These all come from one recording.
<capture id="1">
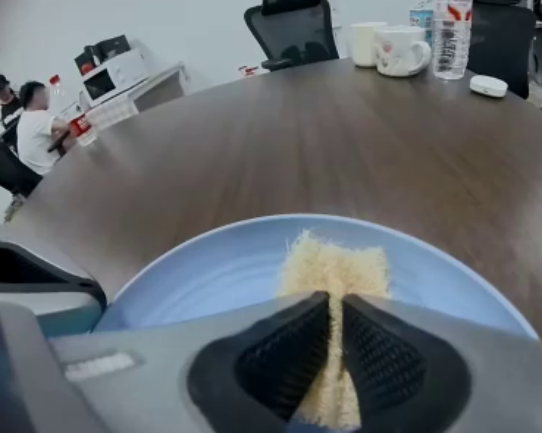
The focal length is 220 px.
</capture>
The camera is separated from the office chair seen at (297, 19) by one hundred three centimetres.
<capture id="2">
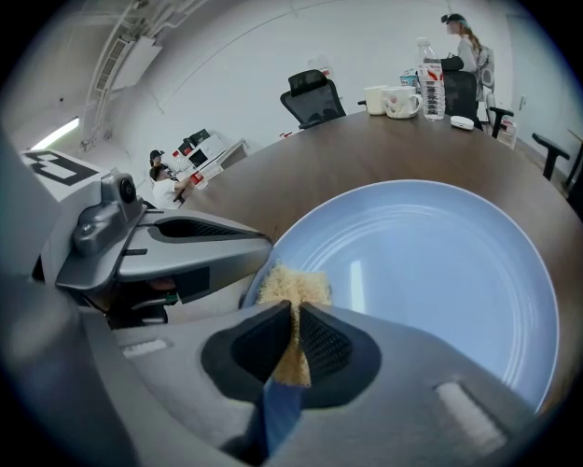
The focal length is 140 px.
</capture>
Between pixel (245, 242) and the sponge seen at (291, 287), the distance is six centimetres.
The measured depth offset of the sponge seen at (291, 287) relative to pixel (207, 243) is four centimetres.
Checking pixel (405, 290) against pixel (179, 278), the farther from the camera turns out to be pixel (405, 290).
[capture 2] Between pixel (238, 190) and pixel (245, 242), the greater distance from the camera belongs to pixel (238, 190).
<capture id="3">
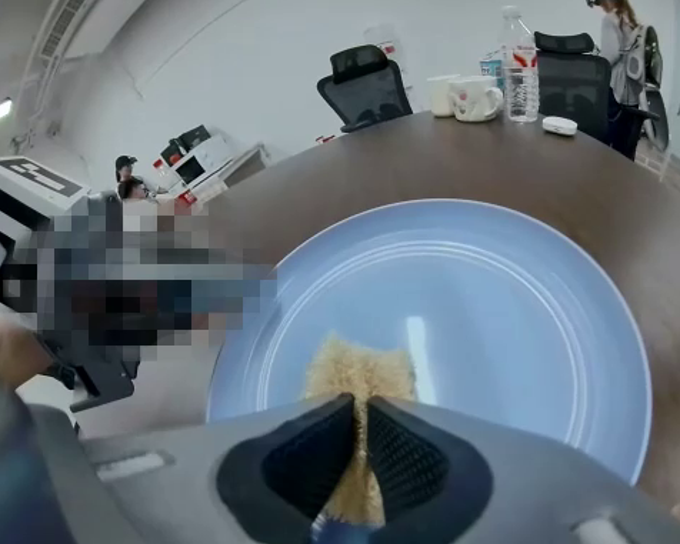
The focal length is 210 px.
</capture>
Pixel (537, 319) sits ten centimetres from the camera.
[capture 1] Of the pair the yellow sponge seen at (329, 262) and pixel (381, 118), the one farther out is pixel (381, 118).
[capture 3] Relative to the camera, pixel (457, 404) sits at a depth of nine centimetres.
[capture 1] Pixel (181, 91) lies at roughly two hundred thirty-one centimetres from the camera.
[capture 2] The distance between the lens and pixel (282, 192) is twenty-six centimetres.
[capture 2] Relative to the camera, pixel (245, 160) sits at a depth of fifty-nine centimetres.
